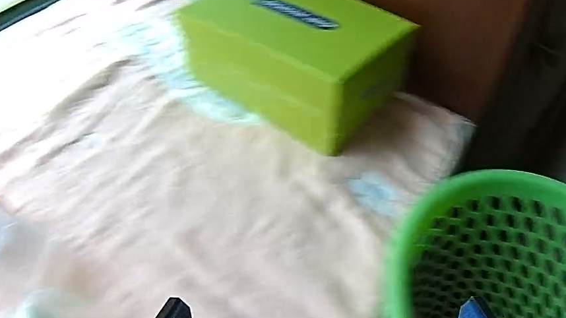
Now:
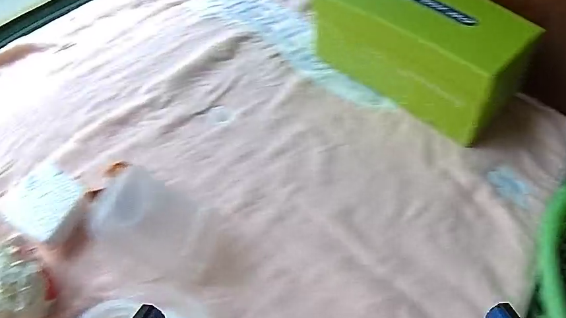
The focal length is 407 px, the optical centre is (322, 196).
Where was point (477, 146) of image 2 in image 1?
[342, 153]
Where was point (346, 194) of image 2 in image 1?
[193, 215]
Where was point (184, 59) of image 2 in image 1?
[67, 88]
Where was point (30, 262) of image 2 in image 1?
out of view
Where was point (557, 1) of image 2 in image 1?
out of view
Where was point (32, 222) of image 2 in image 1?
out of view
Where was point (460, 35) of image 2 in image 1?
[313, 42]
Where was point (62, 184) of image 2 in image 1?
out of view
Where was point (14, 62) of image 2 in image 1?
out of view
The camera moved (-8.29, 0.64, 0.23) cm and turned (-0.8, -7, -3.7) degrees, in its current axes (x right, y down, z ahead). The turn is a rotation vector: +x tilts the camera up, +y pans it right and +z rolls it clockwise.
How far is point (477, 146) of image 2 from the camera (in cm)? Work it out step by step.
Match in image 1: (342, 153)
Lens distortion: too large to triangulate
Depth by eye ≈ 37.2 cm
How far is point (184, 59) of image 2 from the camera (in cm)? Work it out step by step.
Match in image 1: (67, 88)
Lens distortion: too large to triangulate
Depth by eye ≈ 43.0 cm
